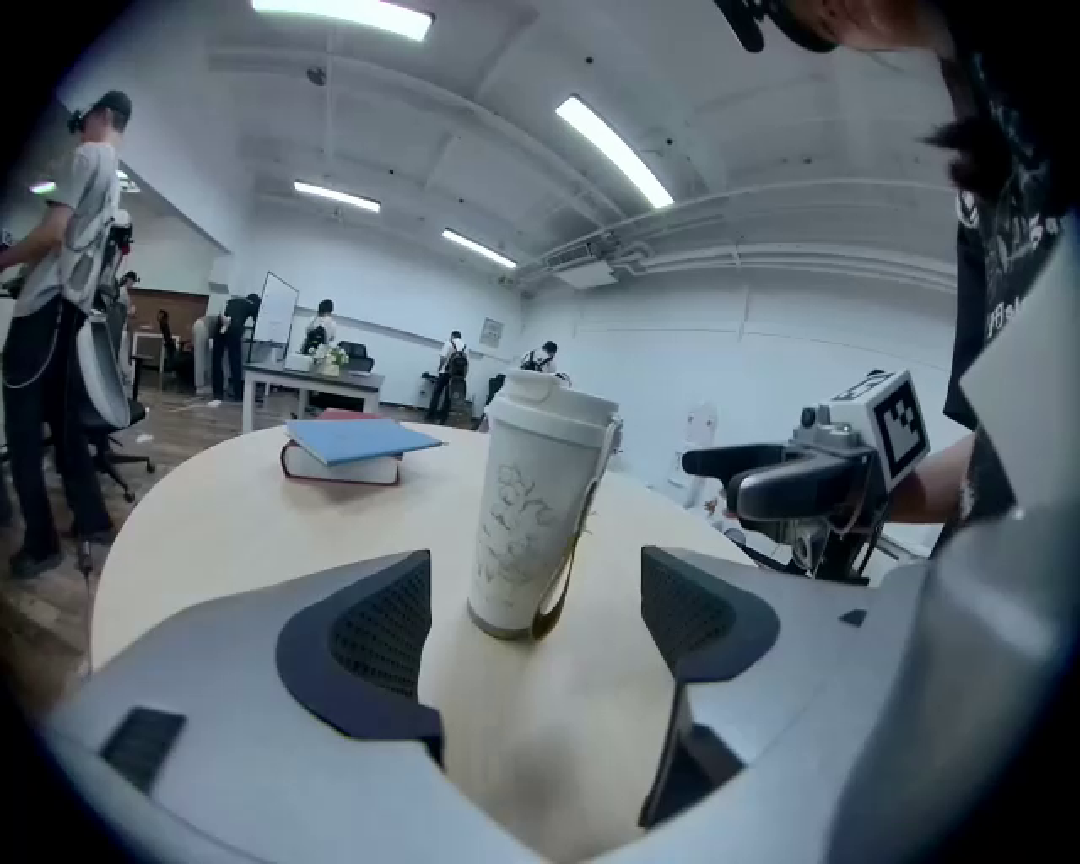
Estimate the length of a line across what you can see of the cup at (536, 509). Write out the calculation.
Physical size ≈ 6.8 cm
Endpoints: (482, 492), (583, 524)
Size in the image = √((583 - 482)² + (524 - 492)²) = 106 px
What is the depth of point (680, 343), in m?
2.93
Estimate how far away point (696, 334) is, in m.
2.79
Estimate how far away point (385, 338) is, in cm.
416.6
